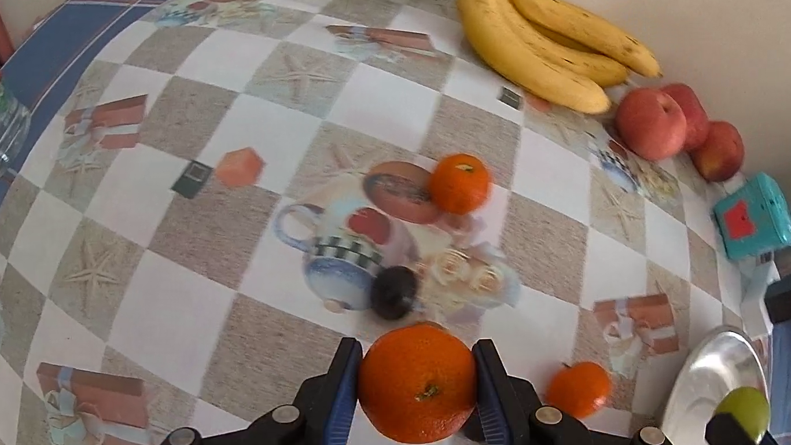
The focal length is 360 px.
Q1. Which way does the dark plum at <396, 291> slide in the picture if it's pulled away from the small mandarin at <578, 389>, right or left? Return JSON.
A1. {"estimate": "left"}

Q2. Compared with the small mandarin at <578, 389>, which side edge of the frame is the dark plum at <396, 291> closer to, right or left? Return JSON.
A2. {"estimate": "left"}

